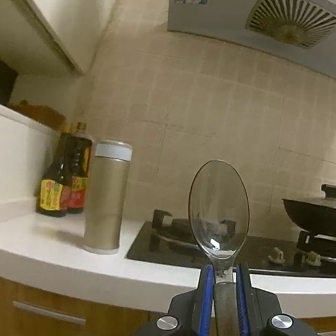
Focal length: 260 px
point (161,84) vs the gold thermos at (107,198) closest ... the gold thermos at (107,198)
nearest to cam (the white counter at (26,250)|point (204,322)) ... point (204,322)
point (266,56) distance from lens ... 99.4 centimetres
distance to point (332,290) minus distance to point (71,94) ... -59.5 centimetres
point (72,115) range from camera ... 95.8 centimetres
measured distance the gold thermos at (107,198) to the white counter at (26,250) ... 17.6 centimetres
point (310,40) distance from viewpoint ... 81.2 centimetres
